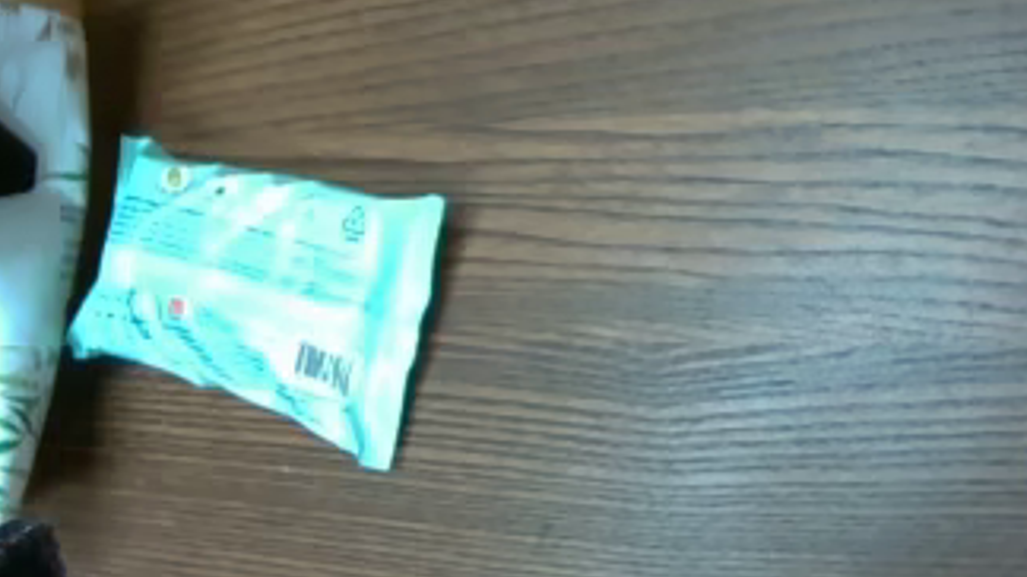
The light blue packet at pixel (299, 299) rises 34 millimeters from the table.
